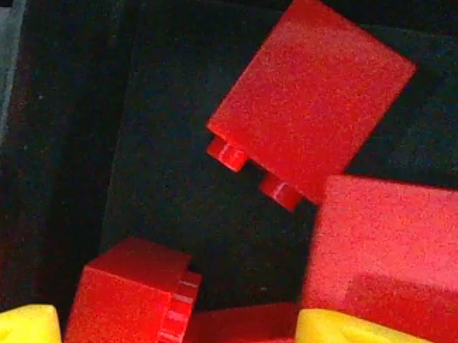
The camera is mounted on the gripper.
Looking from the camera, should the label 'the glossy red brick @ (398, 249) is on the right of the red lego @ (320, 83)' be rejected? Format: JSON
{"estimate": "no"}

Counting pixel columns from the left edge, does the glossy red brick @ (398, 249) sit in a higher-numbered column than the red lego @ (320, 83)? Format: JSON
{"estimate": "yes"}

